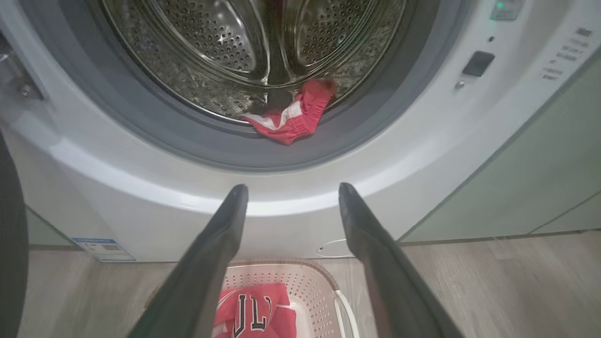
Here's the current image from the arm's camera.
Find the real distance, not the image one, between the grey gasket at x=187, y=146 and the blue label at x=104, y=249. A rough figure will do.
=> 13 inches
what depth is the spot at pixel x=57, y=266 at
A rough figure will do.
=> 19 inches
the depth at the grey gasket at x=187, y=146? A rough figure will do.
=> 11 inches
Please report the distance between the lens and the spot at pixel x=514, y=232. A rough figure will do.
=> 24 inches
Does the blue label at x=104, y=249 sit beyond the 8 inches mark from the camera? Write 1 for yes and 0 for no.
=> 1
